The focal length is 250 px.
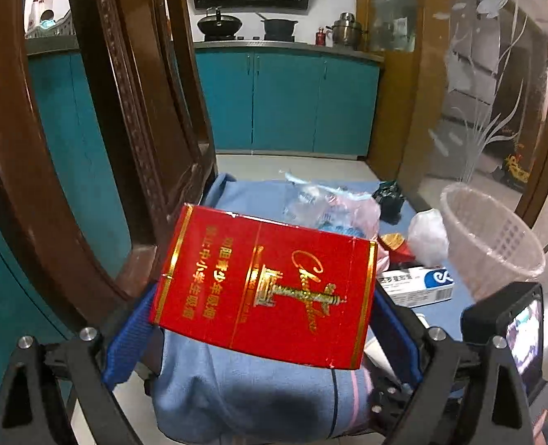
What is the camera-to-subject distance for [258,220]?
100mm

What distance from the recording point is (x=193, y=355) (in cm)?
19.5

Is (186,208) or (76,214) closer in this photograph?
(186,208)

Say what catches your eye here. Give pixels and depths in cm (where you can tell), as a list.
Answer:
- red cigarette pack [267, 289]: 9.2 cm
- basket [490, 244]
- blue cloth [247, 400]: 18.7 cm

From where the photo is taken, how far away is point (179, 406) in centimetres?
16.8

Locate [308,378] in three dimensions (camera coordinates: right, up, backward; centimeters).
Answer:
(3.4, -14.8, -20.5)

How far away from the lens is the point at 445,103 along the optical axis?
2.764 ft

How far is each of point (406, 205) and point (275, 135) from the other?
4.265 feet

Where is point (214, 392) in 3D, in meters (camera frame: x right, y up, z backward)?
(-0.049, -0.147, -0.178)

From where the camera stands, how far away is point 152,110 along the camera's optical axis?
0.21 m

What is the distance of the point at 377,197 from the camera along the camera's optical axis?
1.345 ft

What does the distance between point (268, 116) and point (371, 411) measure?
5.280 feet

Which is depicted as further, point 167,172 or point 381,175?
point 381,175

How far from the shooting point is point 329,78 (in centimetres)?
139.0

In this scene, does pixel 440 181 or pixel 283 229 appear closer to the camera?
pixel 283 229

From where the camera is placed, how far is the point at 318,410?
183mm

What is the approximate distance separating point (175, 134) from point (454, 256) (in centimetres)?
47.0

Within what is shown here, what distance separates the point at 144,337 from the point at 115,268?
2.558 feet
